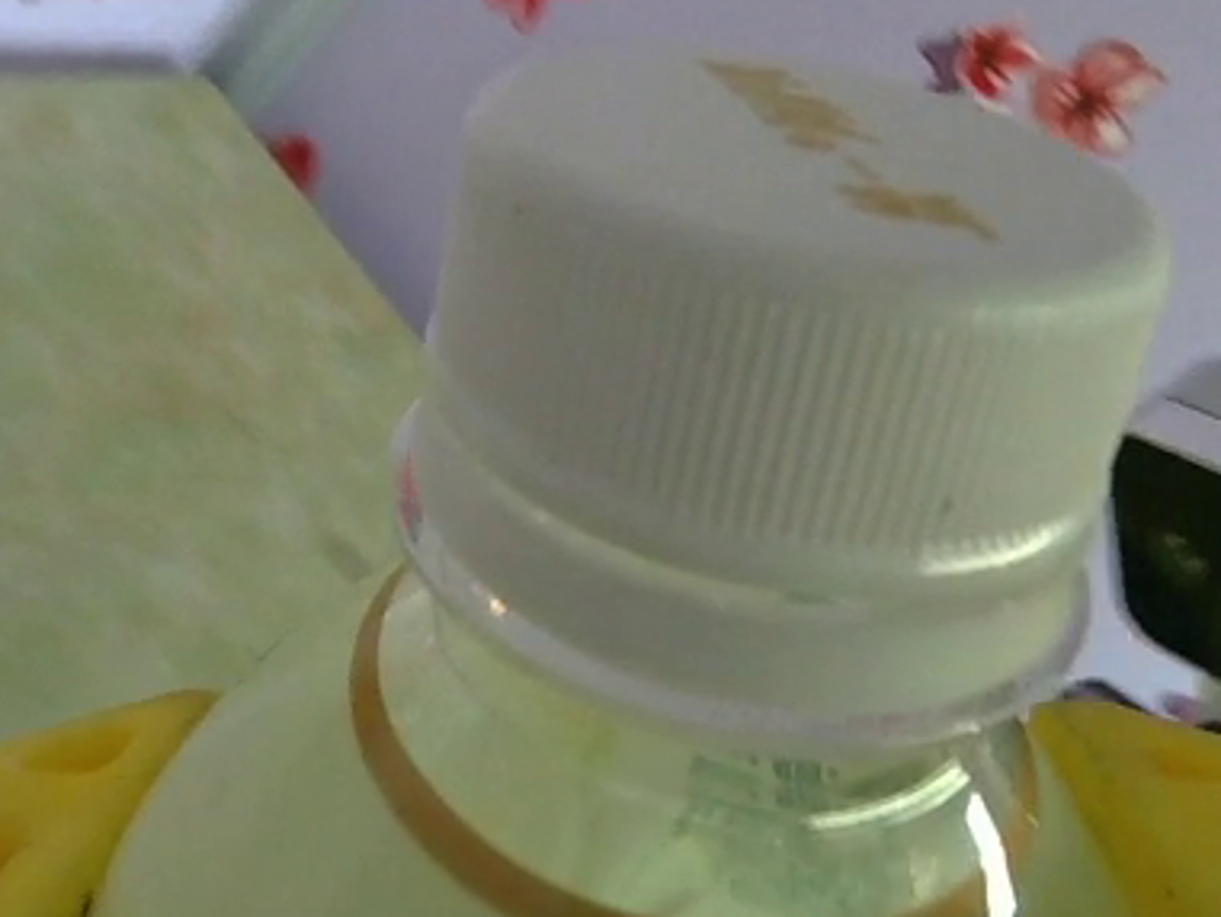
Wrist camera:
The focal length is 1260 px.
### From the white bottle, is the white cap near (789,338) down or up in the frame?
up

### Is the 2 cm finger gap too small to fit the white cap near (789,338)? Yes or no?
yes

